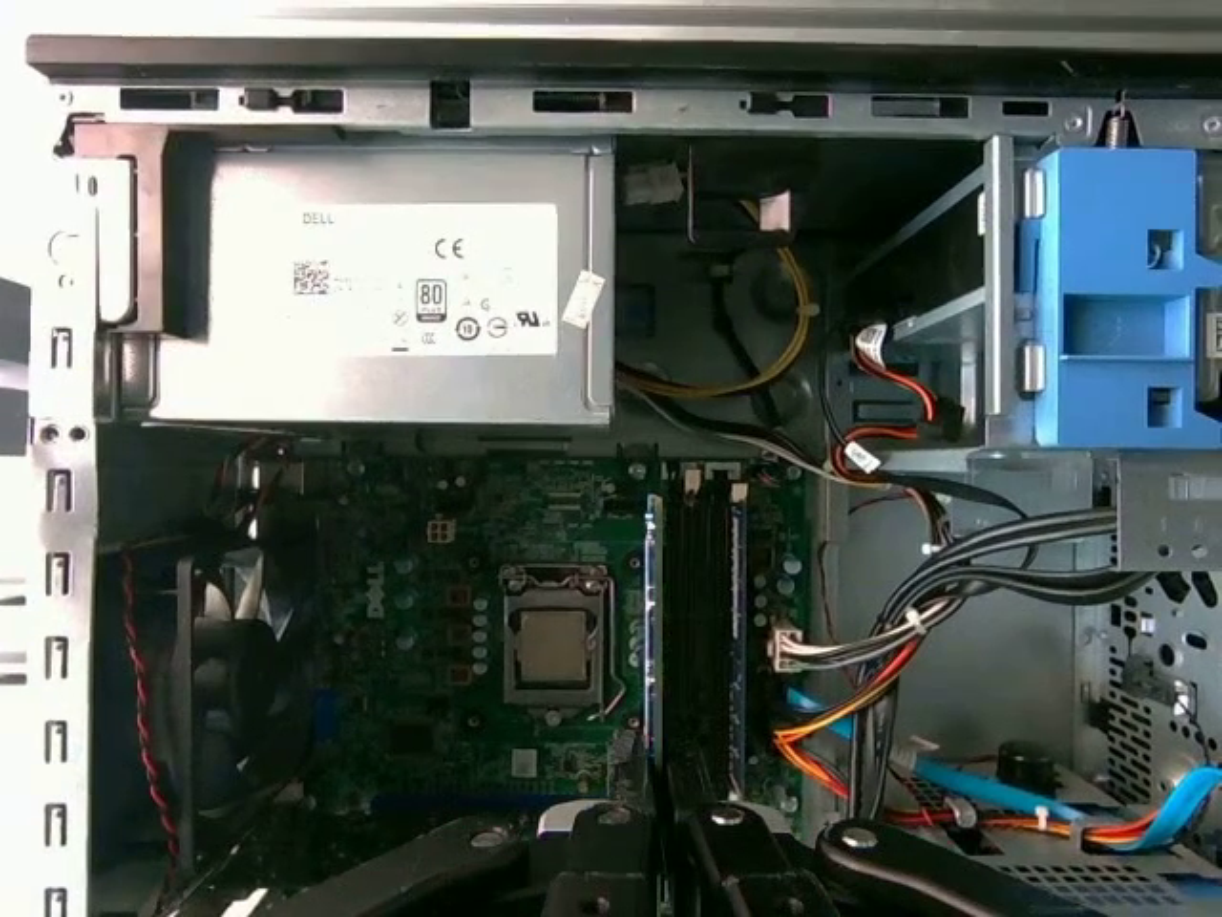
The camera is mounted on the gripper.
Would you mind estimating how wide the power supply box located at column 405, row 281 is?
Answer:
7.8 cm
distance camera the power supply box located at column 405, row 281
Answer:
21.3 cm
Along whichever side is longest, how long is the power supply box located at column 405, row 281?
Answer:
11.4 cm
